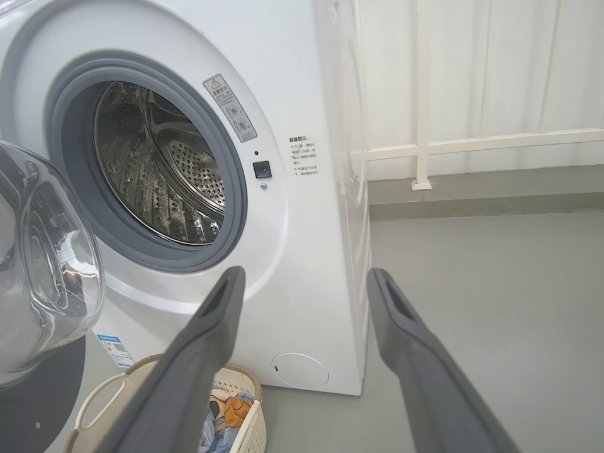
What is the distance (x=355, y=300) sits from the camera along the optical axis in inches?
17.71

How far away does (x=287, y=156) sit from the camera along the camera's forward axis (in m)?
0.343

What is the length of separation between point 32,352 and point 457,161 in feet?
4.114

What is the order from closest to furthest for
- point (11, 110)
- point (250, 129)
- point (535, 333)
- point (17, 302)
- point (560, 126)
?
point (17, 302) → point (250, 129) → point (11, 110) → point (535, 333) → point (560, 126)

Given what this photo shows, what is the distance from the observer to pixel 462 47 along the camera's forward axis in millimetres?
904

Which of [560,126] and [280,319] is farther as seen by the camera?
[560,126]

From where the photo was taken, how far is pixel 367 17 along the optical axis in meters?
0.904

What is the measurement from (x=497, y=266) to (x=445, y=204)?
315 millimetres

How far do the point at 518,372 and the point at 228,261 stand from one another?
55.5cm

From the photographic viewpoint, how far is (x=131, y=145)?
62.0 cm

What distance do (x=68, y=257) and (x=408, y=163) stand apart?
1.064 meters

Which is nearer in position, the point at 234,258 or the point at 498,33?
the point at 234,258

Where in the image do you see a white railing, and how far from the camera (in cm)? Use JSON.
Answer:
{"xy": [523, 138], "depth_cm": 98.0}

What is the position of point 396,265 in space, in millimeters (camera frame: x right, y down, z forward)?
(270, 115, 890)

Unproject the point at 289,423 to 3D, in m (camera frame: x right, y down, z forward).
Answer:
(-0.022, 0.351, 0.537)

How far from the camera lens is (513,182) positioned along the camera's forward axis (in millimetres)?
1065

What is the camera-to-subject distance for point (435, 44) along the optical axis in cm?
91.7

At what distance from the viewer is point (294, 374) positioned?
1.786 ft
